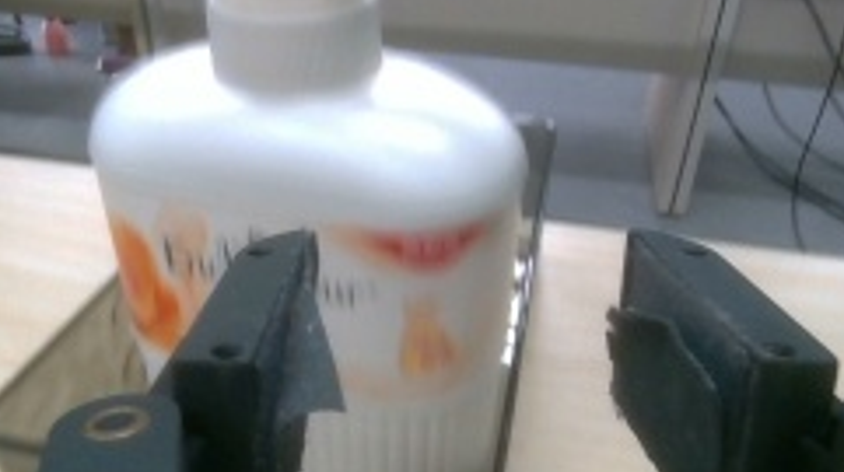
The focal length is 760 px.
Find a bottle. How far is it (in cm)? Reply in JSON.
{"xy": [281, 127], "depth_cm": 15.0}
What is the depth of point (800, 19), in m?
1.395
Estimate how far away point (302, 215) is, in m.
0.152
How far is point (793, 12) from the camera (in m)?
1.391
